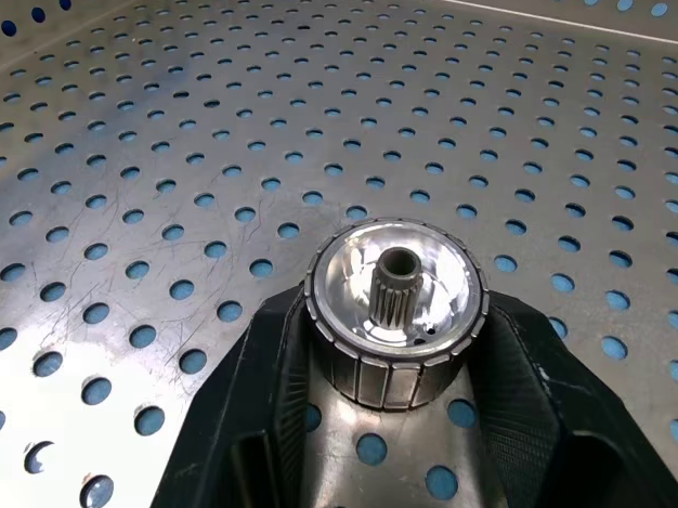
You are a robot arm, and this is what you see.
Along the camera's viewing axis, the steel tray at <157, 157> is 14.7cm out.
Along the camera's viewing axis, the spot at <377, 221> is 9.8cm out.
Along the camera's viewing axis, the spot at <359, 206> is 13.3cm out.
